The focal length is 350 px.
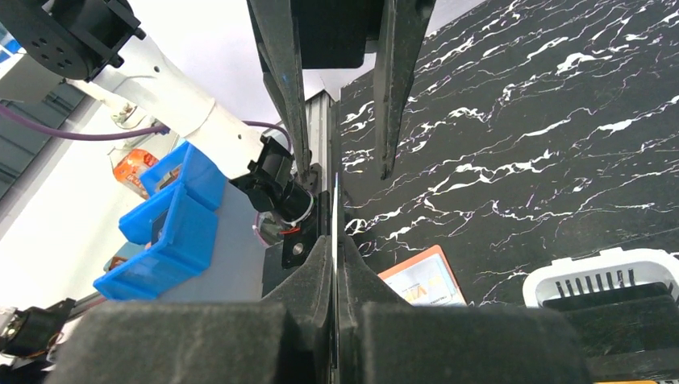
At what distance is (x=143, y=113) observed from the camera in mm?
1308

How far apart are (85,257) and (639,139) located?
2.528 m

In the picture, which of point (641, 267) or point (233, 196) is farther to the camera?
point (233, 196)

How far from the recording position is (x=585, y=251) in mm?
318

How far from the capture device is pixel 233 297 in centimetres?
57.4

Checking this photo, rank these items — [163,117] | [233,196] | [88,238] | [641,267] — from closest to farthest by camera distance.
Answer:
[641,267] < [163,117] < [233,196] < [88,238]

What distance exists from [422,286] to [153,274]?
1.706 ft

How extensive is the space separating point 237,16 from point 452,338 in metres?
0.737

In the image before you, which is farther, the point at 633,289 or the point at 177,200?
the point at 177,200

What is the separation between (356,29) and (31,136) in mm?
2615

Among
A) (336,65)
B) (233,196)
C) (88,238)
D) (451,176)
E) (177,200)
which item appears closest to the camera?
(336,65)

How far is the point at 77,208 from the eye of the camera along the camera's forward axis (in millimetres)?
2114

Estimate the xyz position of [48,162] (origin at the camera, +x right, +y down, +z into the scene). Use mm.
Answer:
(-1739, -179, 2074)

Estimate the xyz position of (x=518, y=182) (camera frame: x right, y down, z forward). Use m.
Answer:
(0.204, -0.011, 0.397)

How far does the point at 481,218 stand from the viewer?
1.306 feet

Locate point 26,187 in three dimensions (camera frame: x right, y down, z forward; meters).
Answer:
(-1.758, -0.023, 1.945)

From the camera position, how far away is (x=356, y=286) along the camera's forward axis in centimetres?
8.8

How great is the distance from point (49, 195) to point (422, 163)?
7.768ft

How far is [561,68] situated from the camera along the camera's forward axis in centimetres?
45.0

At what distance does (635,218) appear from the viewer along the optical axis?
311 mm

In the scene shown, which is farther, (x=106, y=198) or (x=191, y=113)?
(x=106, y=198)

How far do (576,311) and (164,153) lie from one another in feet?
4.102

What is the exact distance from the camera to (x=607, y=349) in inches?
10.15
